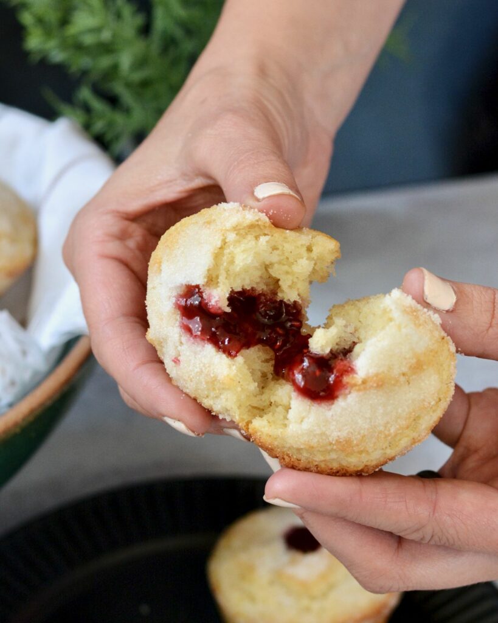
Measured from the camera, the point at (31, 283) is 40.8 cm away.
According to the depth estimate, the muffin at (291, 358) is 27.3 cm from the camera.
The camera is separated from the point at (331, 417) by 25.3 cm.
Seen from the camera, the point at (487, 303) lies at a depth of 27.5 cm.
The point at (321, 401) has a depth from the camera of 25.5 cm.
